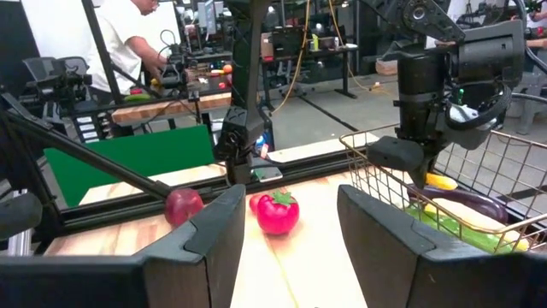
- the table @ (320,248) or point (15,25) nearer to camera
Tell me briefly.
- the table @ (320,248)
- Is point (18,151) further back in the scene than point (116,67)? True or false?
- false
- camera to point (498,79) distance pls
I need it in centimetres. Tell me briefly.
- Estimated at 32.2 cm.
- How far away does point (265,180) sit from the point where this was shot, in centimetres? Tell me briefly.
- Estimated at 57.5 cm.
